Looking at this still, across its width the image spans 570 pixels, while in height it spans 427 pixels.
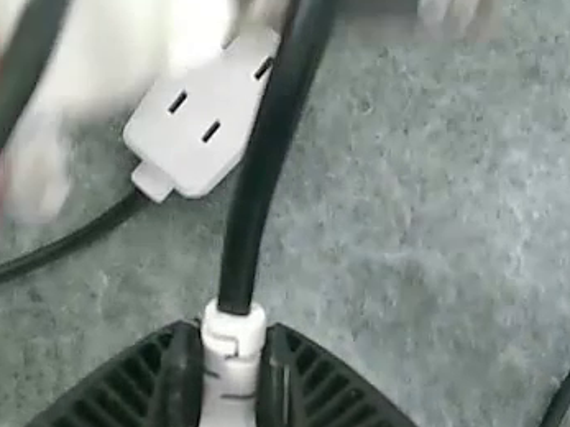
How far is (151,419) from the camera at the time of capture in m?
0.106

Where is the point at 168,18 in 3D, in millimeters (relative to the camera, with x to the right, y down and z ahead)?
(-36, -60, 228)

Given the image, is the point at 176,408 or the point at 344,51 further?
the point at 344,51

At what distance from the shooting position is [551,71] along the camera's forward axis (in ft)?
0.782

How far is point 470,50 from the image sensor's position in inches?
9.32

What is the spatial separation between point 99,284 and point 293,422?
13.0 cm

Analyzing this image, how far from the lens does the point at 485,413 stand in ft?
0.765

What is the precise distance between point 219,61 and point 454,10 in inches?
2.98

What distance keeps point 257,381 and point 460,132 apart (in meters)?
0.137

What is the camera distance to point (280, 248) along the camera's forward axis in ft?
0.756

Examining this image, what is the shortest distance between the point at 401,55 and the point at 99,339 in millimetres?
128

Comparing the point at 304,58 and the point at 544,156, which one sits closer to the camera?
the point at 304,58

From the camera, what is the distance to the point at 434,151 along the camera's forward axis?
23.5 centimetres

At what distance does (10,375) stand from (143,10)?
118 mm

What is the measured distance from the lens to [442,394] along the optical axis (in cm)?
23.2

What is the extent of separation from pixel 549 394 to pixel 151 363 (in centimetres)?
15.7

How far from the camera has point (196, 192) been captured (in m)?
0.221

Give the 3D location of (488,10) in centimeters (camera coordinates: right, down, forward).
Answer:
(6.4, -6.4, 23.8)

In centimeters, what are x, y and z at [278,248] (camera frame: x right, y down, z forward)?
(-0.2, 1.1, 23.0)

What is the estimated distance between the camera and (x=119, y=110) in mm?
227

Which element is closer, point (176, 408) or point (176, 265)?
point (176, 408)
